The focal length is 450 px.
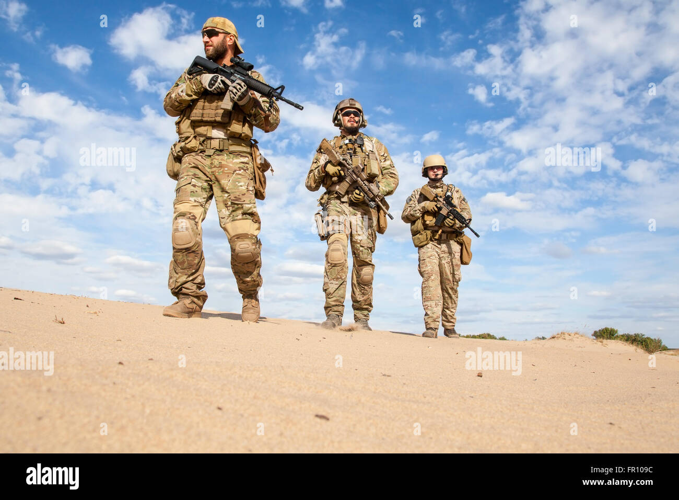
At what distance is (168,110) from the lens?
473 cm

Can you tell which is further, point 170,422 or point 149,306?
point 149,306

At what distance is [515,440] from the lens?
152 cm

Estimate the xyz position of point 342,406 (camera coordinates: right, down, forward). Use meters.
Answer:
(0.01, 0.57, 1.65)

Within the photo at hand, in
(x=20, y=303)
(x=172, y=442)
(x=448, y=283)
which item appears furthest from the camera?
(x=448, y=283)

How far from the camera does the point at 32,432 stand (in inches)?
43.6

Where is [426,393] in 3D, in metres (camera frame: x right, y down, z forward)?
(0.41, 0.67, 2.10)

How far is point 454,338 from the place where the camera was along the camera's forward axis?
6.96 m

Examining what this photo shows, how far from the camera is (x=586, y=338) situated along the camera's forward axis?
857cm

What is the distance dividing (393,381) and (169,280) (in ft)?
9.64

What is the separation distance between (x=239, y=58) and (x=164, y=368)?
3.93 m

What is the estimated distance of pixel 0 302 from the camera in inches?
144

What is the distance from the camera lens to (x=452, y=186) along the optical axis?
7.71 metres

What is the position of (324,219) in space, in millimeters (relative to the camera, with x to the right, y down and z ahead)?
(-209, -414, 6051)

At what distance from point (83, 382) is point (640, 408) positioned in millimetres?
2493

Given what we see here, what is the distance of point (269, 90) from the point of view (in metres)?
4.70

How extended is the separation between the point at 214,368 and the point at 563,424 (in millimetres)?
1461

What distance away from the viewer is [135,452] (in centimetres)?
110

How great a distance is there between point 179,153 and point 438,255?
14.5 feet
